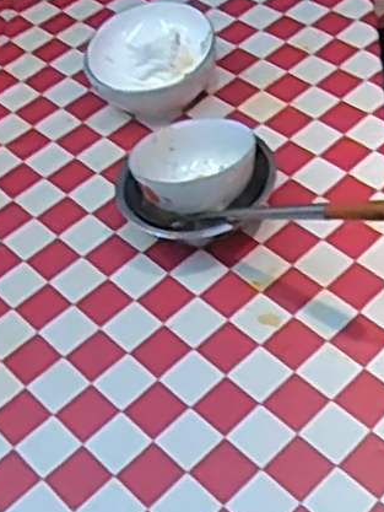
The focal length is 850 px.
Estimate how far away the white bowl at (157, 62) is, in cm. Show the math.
Opposite edges: (83, 62), (215, 62)
True span ≈ 18.9 cm
Span in pixels = 215 − 83 = 132 px
Depth = focal length × true span ÷ span in pixels = 850 × 18.9 ÷ 132 = 121.7 cm
